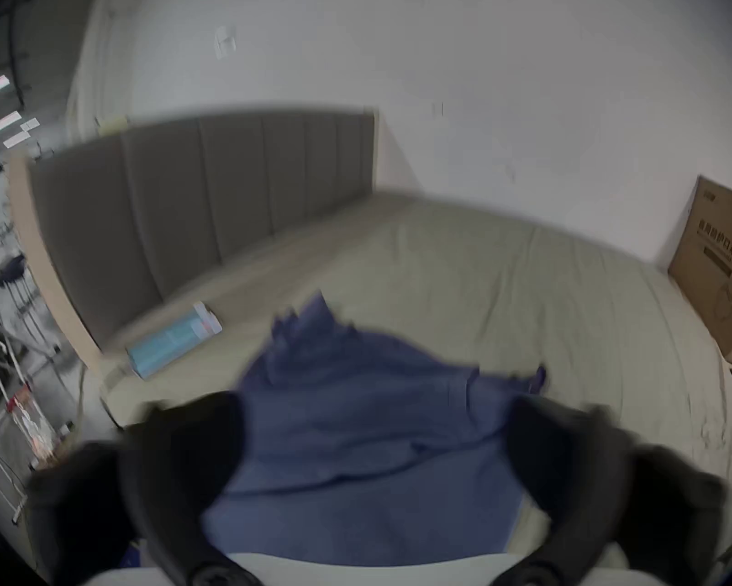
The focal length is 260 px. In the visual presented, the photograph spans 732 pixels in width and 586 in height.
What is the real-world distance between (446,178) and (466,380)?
92.8 centimetres

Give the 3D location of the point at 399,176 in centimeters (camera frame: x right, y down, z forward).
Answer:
(14.6, -51.6, 106.7)

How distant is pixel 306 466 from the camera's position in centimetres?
22.0

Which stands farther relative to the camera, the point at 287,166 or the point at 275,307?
the point at 287,166

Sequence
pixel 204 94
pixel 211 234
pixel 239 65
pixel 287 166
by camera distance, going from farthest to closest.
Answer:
pixel 204 94
pixel 239 65
pixel 287 166
pixel 211 234

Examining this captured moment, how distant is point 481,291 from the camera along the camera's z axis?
18.90 inches

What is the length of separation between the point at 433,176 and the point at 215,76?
5.205 feet

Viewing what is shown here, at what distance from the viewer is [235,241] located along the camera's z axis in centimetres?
53.7

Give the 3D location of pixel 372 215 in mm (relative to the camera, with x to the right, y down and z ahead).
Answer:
(20, -253, 819)

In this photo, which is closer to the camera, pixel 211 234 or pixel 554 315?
pixel 554 315

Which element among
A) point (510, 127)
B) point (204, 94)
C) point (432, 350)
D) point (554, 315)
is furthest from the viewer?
point (204, 94)

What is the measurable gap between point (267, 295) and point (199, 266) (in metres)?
0.18

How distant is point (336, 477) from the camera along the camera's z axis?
0.21 metres

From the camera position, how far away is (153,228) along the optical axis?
0.35 m

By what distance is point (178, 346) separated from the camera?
33.1cm

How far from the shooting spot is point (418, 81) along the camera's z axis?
79.9 cm

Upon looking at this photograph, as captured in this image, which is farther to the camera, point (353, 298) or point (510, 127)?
point (510, 127)

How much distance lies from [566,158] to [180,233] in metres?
1.23

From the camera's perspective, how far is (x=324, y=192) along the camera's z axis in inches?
30.67

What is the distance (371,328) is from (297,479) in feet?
0.78

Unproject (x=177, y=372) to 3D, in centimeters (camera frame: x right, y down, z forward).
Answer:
(-26.9, 11.7, 30.0)

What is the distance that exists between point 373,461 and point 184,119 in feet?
1.92

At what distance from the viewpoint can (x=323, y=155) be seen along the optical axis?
27.83 inches
